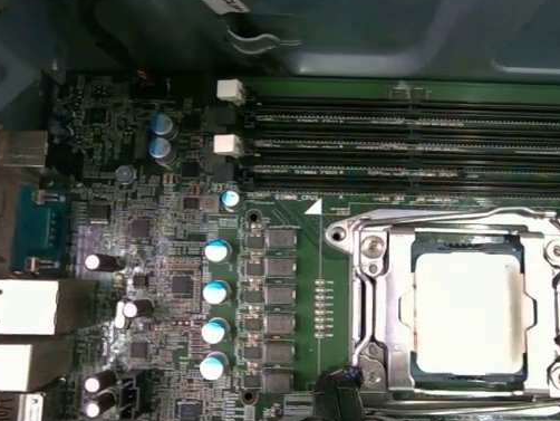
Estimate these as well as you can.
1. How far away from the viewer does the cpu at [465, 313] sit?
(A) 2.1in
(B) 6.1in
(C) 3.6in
B
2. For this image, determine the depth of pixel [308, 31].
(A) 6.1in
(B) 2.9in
A
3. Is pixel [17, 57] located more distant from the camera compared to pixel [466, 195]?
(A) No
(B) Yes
A
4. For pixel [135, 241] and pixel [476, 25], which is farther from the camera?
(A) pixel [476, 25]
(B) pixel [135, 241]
B
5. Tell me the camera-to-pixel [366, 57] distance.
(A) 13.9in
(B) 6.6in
B
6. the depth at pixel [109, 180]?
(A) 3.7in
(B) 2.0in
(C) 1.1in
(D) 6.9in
D
